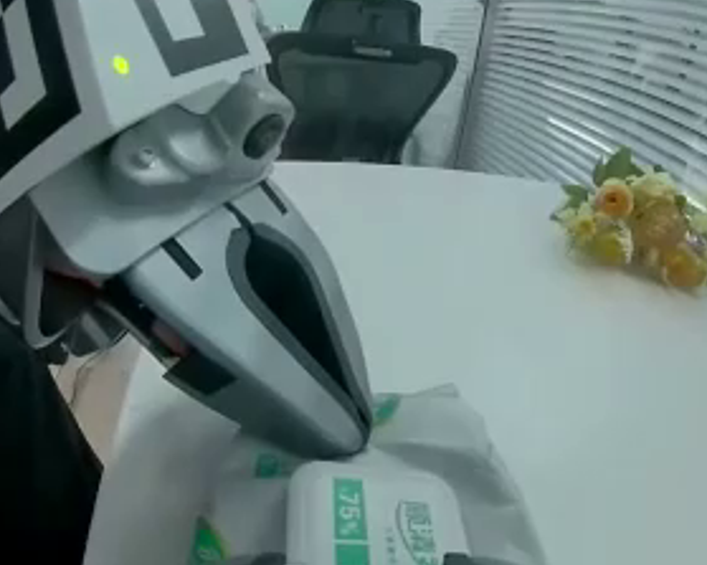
Is the desk at (619, 353) or is the point at (480, 107) the farther one from the camera? the point at (480, 107)
Judging from the image, how far is the point at (548, 530) from the point at (378, 150), in inches? 54.8 inches
Camera-to-point at (257, 216) range, in inches? 6.2 inches
Depth reading at the point at (67, 107), in inches? 3.1 inches
Verify: the point at (548, 530) has smaller depth from the camera than the point at (599, 41). Yes or no? yes
Along the viewing direction, how far away is the point at (145, 444), in inches? 6.8 inches
